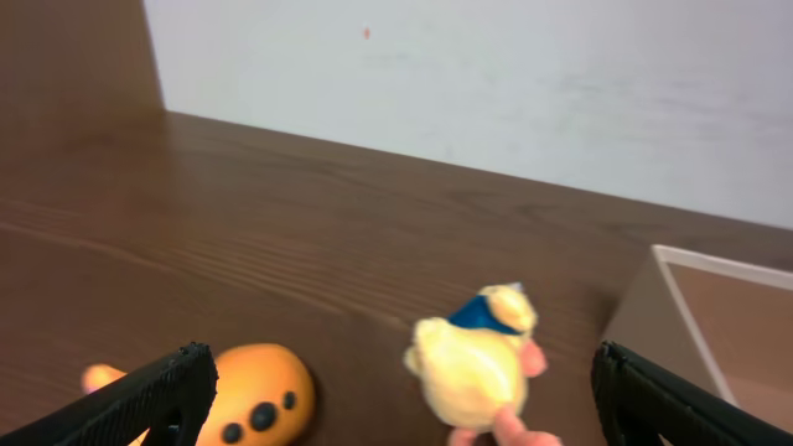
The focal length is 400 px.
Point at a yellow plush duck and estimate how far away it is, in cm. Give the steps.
Position in the image: (464, 352)
Edge pixels: (456, 313), (506, 403)
Size in pixels = √((506 - 456)² + (403 - 313)²) = 103 px
Actual size ≈ 6.4 cm
Depth = focal length × actual size / size in pixels = 400 × 6.4 / 103 = 24.9 cm
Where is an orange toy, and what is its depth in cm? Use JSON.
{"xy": [263, 406], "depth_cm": 19.4}
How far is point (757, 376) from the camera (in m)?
0.314
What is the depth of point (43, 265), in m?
0.341
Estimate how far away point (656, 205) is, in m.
0.569
